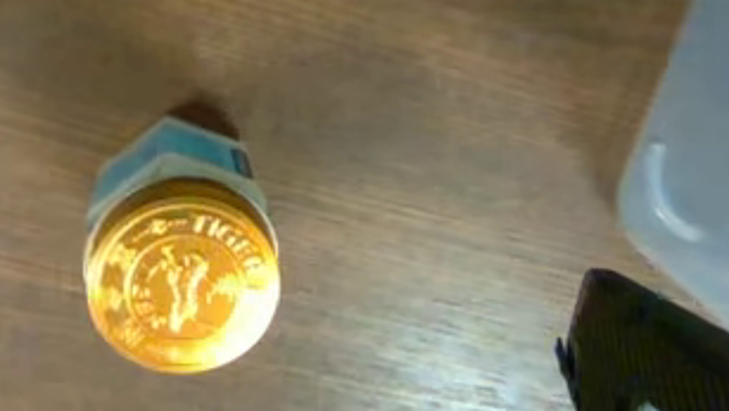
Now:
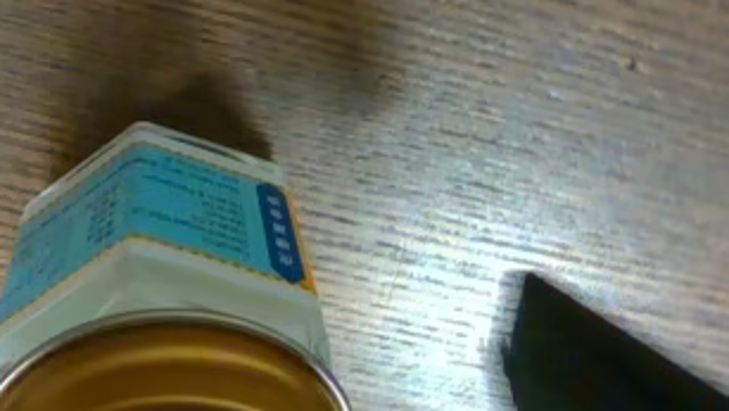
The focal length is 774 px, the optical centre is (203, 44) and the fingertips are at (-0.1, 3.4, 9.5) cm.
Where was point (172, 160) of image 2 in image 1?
[184, 131]
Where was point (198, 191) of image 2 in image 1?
[199, 142]
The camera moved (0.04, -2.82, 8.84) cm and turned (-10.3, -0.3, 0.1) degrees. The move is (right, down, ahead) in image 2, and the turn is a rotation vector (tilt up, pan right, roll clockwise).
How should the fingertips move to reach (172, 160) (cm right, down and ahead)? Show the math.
Same point in image 1: (184, 131)
Lens distortion: small
Without the rotation = (184, 131) rotated by (10.3, 0.3, -0.1) degrees = (188, -9)
Parallax in y = -9 - 160 = -169 px
Pixels from centre = -9 - 44 = -53 px
Depth = (focal length · move down - pixels from centre · move ahead) / parallax = (774 · (-2.82) - (-53) · 8.84) / (-169) = (-2182.68 - (-468.52)) / (-169) = -1714.16 / (-169) = 10.1 cm
Right of the camera = (x - centre x) · depth / focal length = (172 - 203) · 10.1 / 774 = -0.4 cm
Down from the camera = (y - centre y) · depth / focal length = (160 - 44) · 10.1 / 774 = 1.5 cm
Offset = (right, down, depth) - fingertips = (-0.4, 1.5, 10.1) - (-0.1, 3.4, 9.5) = (-0.3, -1.9, 0.6) cm
Between the fingers? maybe
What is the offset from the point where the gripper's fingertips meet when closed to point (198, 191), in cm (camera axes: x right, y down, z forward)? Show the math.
Same point in image 1: (199, 142)
Lens distortion: small
Without the rotation = (199, 142) rotated by (10.3, 0.3, -0.1) degrees = (203, 2)
Parallax in y = 2 - 191 = -189 px
Pixels from centre = 2 - 44 = -42 px
Depth = (focal length · move down - pixels from centre · move ahead) / parallax = (774 · (-2.82) - (-42) · 8.84) / (-189) = (-2182.68 - (-371.28)) / (-189) = -1811.4 / (-189) = 9.6 cm
Right of the camera = (x - centre x) · depth / focal length = (198 - 203) · 9.6 / 774 = -0.1 cm
Down from the camera = (y - centre y) · depth / focal length = (191 - 44) · 9.6 / 774 = 1.8 cm
Offset = (right, down, depth) - fingertips = (-0.1, 1.8, 9.6) - (-0.1, 3.4, 9.5) = (0.0, -1.6, 0.1) cm
Between the fingers? maybe
